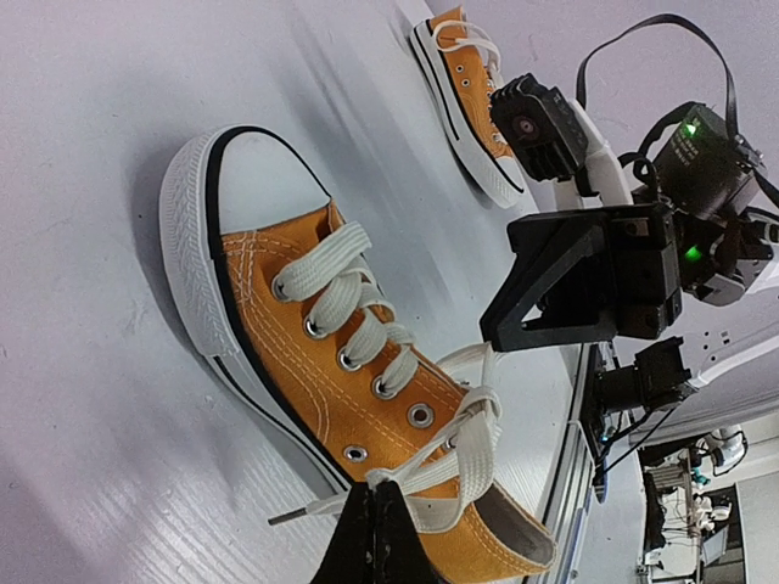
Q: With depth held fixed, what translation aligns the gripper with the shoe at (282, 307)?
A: left: 0.031 m / up: 0.024 m
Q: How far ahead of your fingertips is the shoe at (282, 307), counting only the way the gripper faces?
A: 0.053 m
